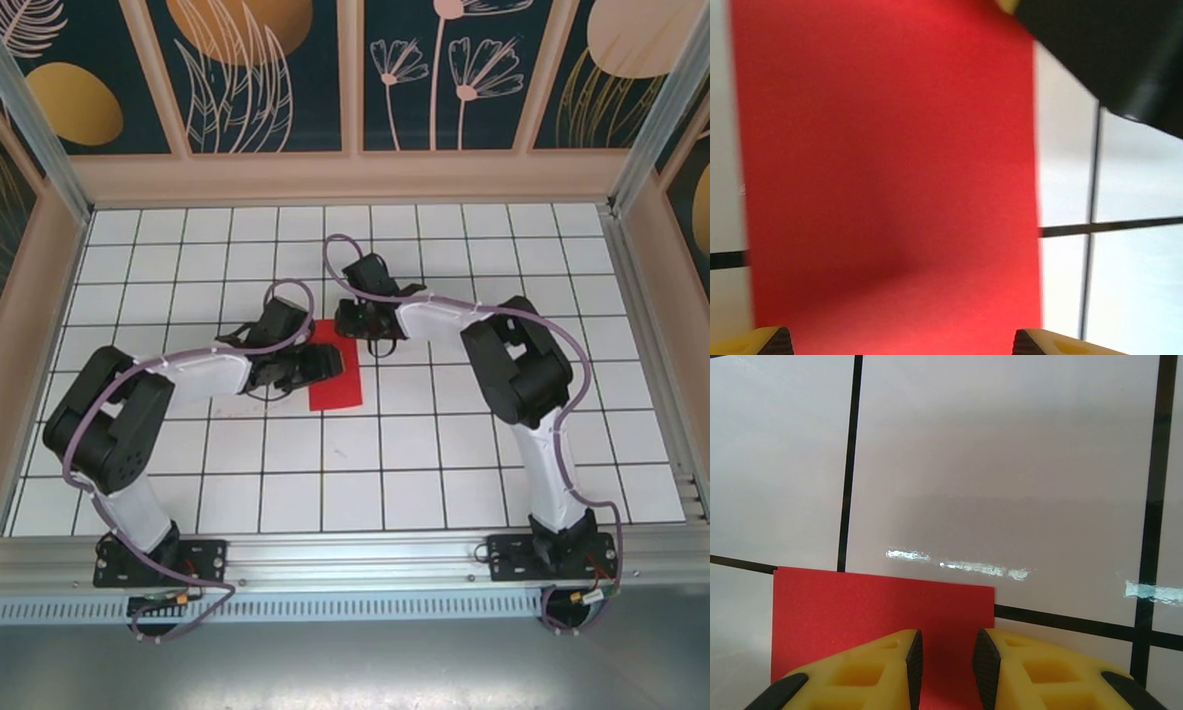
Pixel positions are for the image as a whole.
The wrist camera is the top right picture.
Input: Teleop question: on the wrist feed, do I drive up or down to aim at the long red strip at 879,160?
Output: up
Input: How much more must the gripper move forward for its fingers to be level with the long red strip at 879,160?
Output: 34 mm
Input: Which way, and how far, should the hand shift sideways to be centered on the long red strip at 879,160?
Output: 6 mm left
